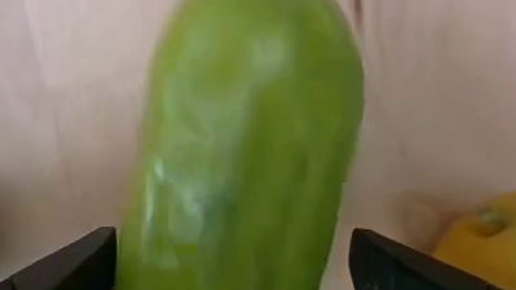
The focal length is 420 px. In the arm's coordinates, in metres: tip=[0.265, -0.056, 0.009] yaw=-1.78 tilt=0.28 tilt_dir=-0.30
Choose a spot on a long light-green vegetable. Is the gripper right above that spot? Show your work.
Long light-green vegetable: at (236, 167)
Where the gripper would land: (239, 244)
Offset right in the image ≈ -0.005 m
Offset up in the image ≈ 0.022 m
Image right, in the arm's axes = (cos(yaw), sin(yaw)) = (cos(-1.78), sin(-1.78)) = (-0.208, -0.978)
Image up, in the arm's axes = (-sin(yaw), cos(yaw)) = (0.978, -0.208)
Move = offset right × image right + offset up × image up = -0.005 × (-0.208, -0.978) + 0.022 × (0.978, -0.208) = (0.023, 0.000) m
New position = tip + move = (0.265, -0.056) + (0.023, 0.000) = (0.288, -0.056) m
Distance to move = √(0.023² + 0.000²) = 0.023 m
Lined up (within 0.02 m)? 0.023 ≥ 0.02, so no
